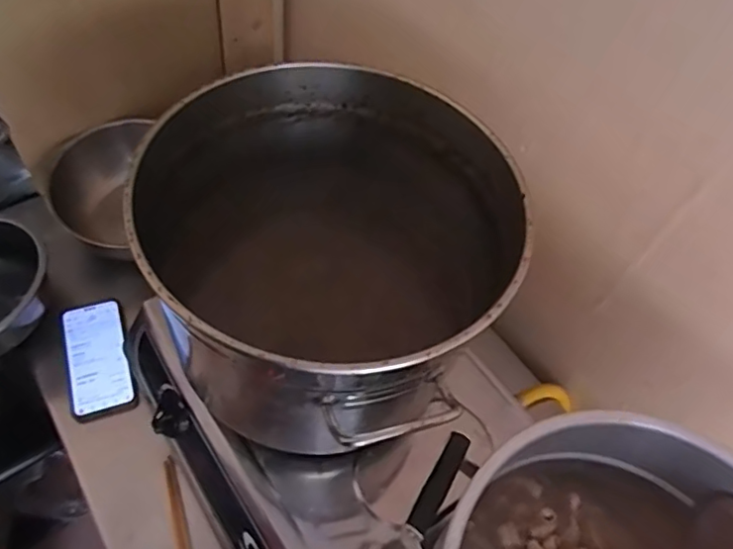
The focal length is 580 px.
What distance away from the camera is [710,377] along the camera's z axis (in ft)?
2.19

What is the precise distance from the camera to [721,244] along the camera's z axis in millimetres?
568

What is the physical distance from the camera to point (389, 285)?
661 millimetres

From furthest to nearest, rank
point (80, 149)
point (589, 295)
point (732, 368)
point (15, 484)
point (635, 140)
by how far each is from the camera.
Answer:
point (15, 484) > point (80, 149) > point (589, 295) > point (732, 368) > point (635, 140)

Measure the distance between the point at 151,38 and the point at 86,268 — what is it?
399 millimetres

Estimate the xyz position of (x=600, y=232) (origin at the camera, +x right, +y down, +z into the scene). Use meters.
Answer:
(0.256, -0.047, 0.652)

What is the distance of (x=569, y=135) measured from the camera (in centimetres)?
63.0

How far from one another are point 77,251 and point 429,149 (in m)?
0.57

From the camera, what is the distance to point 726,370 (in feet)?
2.13

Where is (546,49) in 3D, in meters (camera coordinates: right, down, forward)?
(0.189, -0.238, 0.617)

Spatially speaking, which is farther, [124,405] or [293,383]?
[124,405]

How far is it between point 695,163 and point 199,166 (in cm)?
49.3

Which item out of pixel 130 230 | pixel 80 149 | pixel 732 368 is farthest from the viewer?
pixel 80 149

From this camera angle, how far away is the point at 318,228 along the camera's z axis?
65.5 cm

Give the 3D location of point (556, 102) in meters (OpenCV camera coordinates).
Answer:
(0.203, -0.186, 0.631)

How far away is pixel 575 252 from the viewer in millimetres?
694

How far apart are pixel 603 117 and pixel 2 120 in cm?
78.6

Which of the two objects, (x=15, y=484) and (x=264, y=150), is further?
(x=15, y=484)

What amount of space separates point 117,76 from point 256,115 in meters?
0.45

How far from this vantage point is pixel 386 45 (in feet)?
2.64

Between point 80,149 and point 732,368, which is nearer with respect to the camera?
point 732,368

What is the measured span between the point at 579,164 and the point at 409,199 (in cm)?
18.6

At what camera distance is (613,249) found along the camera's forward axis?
650 millimetres
